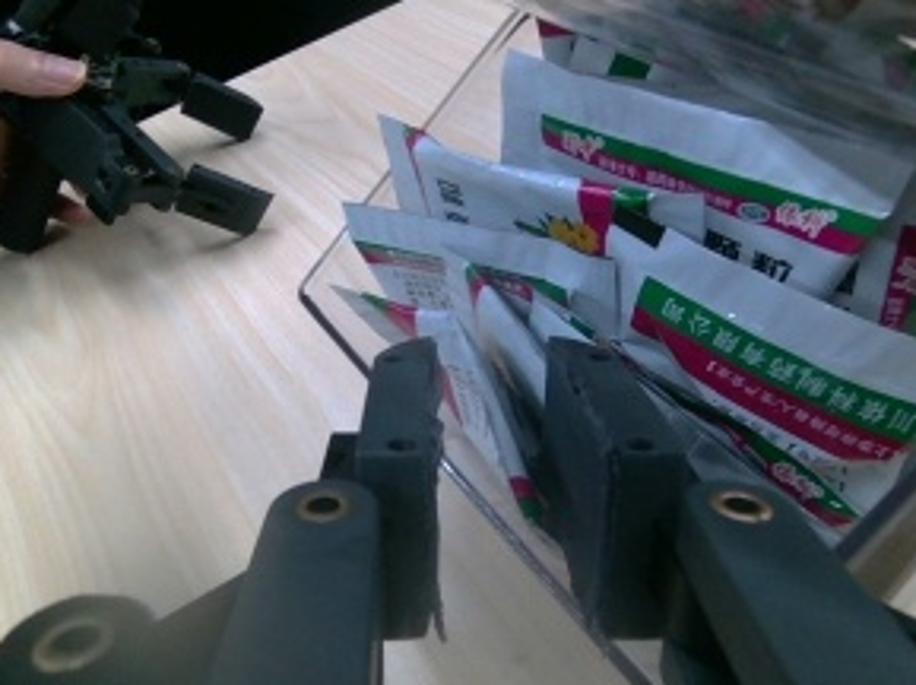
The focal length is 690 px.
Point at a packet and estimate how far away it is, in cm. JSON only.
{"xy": [803, 188], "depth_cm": 10.5}
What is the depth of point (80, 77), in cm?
28.1
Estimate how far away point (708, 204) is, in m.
0.116
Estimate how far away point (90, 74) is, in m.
0.301
